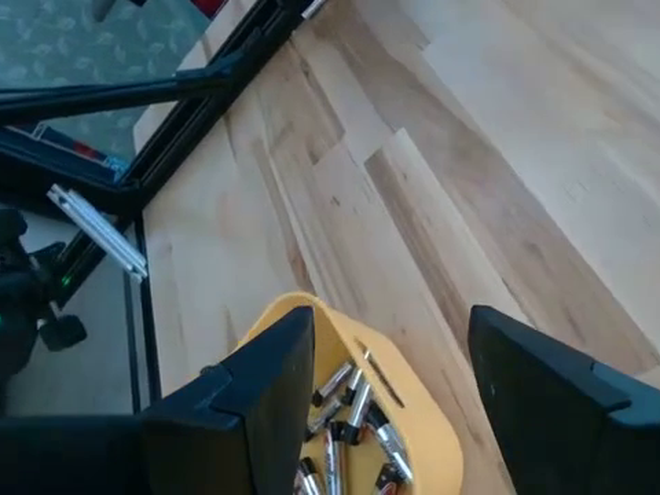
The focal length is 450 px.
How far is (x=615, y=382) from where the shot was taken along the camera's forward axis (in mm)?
64

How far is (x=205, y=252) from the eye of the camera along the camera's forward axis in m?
0.488

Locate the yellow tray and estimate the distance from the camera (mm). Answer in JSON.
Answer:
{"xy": [362, 399], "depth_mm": 284}

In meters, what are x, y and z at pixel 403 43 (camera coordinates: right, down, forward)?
(0.062, -0.173, 0.371)

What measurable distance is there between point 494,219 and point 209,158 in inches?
14.63

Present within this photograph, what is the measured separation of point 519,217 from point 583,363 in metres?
0.210

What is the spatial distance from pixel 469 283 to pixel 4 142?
51.5cm

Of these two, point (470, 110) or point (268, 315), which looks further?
point (470, 110)

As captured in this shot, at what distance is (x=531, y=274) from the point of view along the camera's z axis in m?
0.251

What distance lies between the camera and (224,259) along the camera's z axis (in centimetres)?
46.1

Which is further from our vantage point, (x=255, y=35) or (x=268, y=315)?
(x=255, y=35)

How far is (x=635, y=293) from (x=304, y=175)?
0.279m

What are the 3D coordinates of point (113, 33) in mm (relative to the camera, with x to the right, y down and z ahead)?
(-910, -901, 1910)

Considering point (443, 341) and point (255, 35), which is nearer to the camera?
point (443, 341)

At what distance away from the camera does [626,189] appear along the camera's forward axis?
0.749 ft

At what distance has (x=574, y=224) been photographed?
0.242m

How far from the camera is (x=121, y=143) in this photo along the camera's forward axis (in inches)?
88.94

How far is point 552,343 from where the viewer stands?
80mm
